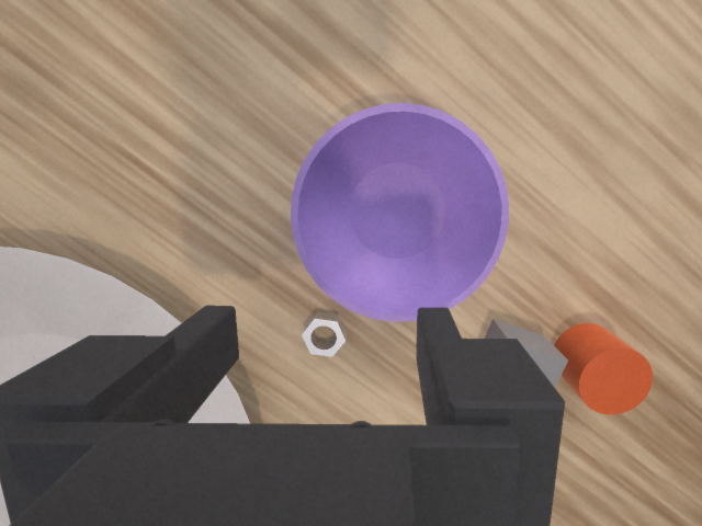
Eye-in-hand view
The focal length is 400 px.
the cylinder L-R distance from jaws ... right 4.8 in
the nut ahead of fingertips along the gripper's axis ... 2.2 in
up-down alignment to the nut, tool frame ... down 1.2 in
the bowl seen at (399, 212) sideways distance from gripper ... right 1.1 in
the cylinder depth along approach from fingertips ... 1.3 in
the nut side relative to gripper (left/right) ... left
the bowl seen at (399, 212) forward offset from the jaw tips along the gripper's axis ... 2.3 in
